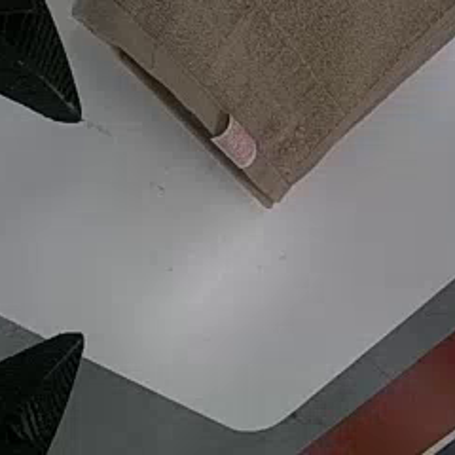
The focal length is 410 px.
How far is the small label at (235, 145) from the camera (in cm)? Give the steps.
True size ≈ 1.7 cm
Edge pixels: (225, 155), (247, 134)
Size in pixels = √((247 - 225)² + (155 - 134)²) = 30 px
Distance from the camera = focal length · true size / size in pixels = 410 · 1.7 / 30 = 23.2 cm
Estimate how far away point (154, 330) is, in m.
0.311
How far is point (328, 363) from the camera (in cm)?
38.9
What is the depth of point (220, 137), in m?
0.220
